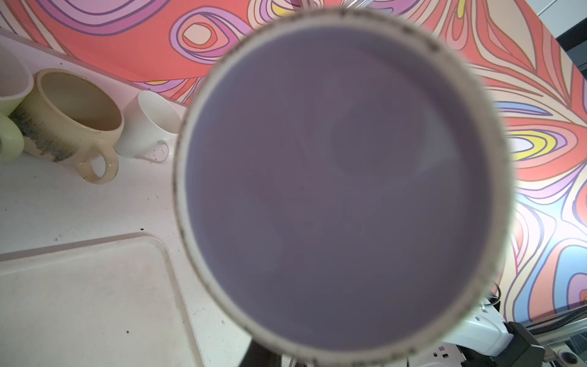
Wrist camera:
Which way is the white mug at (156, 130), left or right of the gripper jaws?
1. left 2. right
1
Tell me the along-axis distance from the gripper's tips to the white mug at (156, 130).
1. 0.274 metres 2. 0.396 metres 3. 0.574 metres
1
